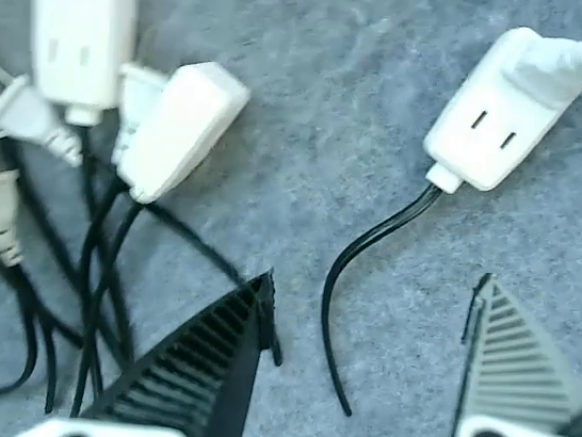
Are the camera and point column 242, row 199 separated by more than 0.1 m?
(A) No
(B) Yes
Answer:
(B)
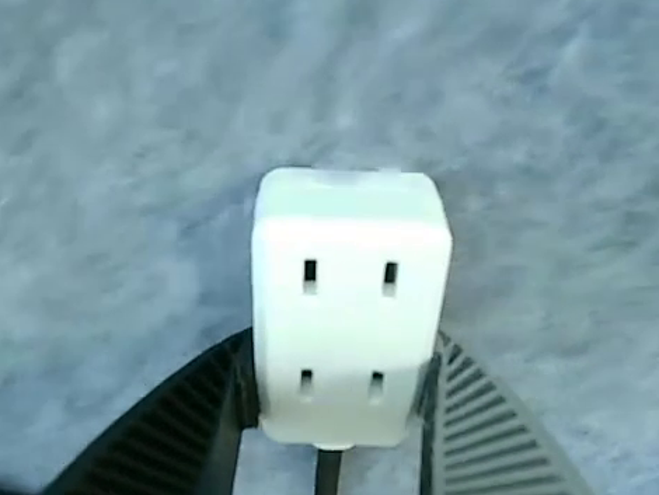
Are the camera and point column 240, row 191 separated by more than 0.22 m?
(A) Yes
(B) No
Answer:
(B)
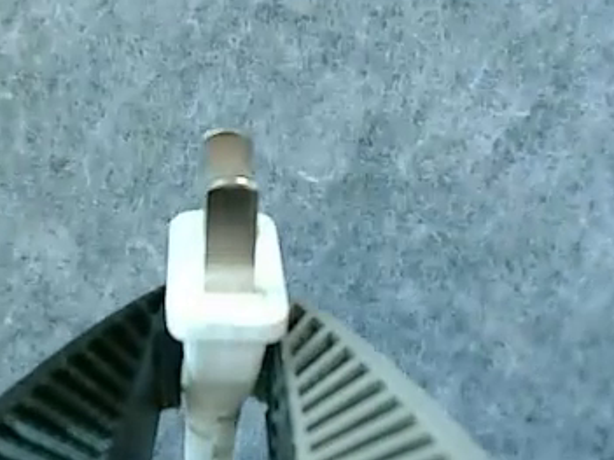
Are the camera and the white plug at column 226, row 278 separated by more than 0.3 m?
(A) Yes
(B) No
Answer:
(B)
